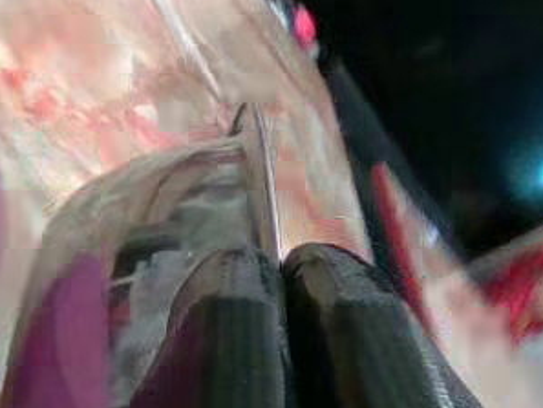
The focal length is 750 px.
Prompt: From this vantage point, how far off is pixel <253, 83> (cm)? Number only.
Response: 68.0

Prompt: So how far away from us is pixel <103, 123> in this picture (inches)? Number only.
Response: 14.4

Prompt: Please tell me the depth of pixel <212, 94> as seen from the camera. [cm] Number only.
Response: 54.9

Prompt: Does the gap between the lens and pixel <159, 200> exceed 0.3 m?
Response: No

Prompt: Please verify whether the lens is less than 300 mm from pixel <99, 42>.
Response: No

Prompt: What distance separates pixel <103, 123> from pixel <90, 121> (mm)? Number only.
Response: 14

